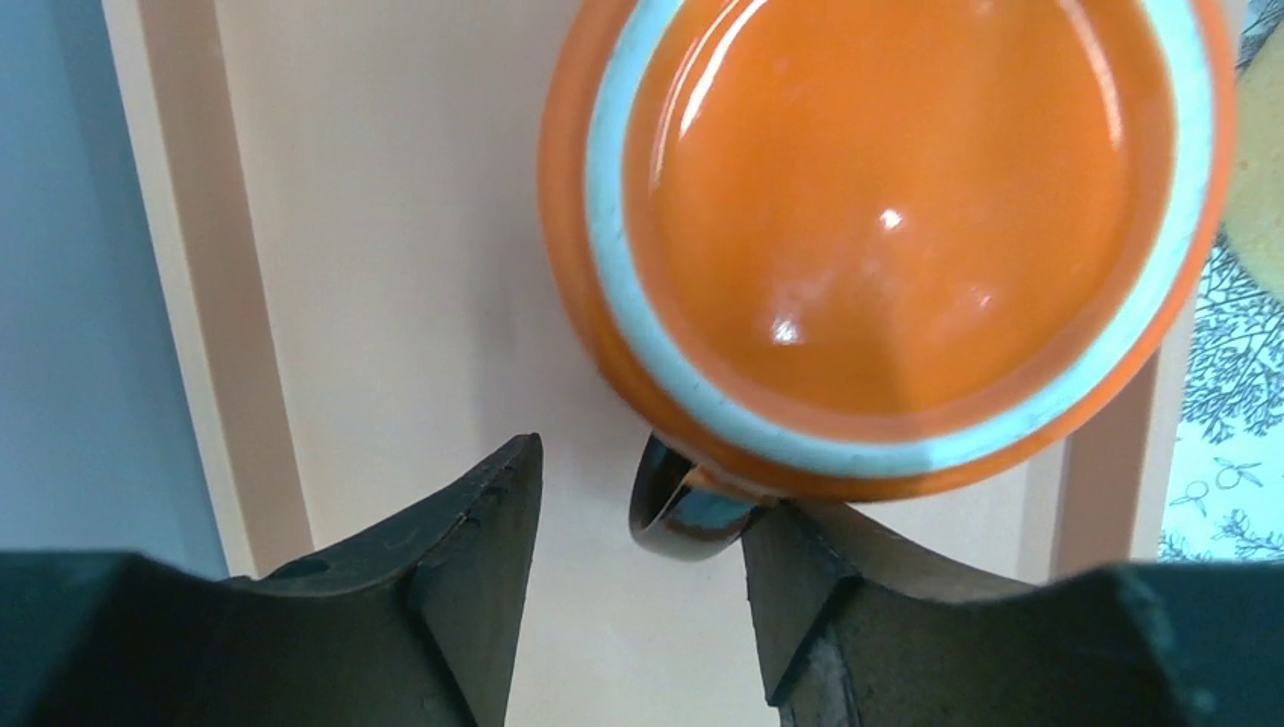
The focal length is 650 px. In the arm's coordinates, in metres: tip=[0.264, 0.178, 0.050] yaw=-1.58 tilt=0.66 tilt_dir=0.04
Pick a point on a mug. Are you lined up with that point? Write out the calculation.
Mug: pixel (880, 196)
Where the gripper would land if it went straight down: (635, 452)
Gap right in the image ≈ 0.036 m
Gap up in the image ≈ 0.055 m
Image right, in the arm's axes = (cos(yaw), sin(yaw)) = (cos(-1.58), sin(-1.58)) = (-0.009, -1.000)
Image up, in the arm's axes = (-sin(yaw), cos(yaw)) = (1.000, -0.009)
Move = gap right × image right + gap up × image up = 0.036 × (-0.009, -1.000) + 0.055 × (1.000, -0.009) = (0.055, -0.036) m
Goal = tip + move = (0.264, 0.178) + (0.055, -0.036) = (0.319, 0.142) m
Length of the move = √(0.055² + (-0.036)²) = 0.066 m
Lined up (within 0.02 m)? 0.066 ≥ 0.02, so no
